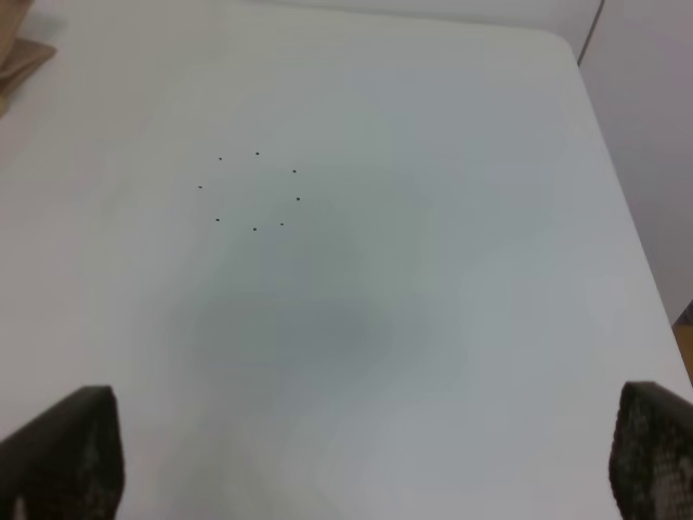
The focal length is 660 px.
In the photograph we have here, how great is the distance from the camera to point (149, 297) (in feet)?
1.443

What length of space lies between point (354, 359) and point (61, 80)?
36.6cm

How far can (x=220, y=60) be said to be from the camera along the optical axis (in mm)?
622

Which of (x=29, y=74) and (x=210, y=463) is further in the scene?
(x=29, y=74)

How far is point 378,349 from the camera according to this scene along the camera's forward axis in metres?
0.432

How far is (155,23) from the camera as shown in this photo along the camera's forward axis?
0.649 m

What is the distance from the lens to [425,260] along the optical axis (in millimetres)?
487

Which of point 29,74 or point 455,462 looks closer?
point 455,462

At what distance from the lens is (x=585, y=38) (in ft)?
2.437

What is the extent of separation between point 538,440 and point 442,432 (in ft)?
0.194

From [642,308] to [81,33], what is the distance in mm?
544

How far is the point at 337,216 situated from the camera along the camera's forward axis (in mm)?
507

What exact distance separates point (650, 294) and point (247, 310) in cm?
29.5

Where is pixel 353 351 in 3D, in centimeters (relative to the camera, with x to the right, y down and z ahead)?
(0.3, 5.9, 42.9)

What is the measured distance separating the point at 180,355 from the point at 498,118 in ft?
1.201

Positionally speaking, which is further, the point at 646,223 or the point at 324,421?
the point at 646,223

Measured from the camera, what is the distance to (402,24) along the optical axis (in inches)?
27.40

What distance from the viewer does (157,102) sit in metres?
0.571

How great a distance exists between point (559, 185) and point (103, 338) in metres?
0.377

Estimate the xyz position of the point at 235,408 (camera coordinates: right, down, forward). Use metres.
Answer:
(-0.068, 0.088, 0.395)

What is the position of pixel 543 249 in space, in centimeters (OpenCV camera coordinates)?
(14.9, -0.9, 50.8)

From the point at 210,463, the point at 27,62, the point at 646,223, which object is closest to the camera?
the point at 210,463

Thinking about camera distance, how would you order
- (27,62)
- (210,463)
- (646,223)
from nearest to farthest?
(210,463), (27,62), (646,223)
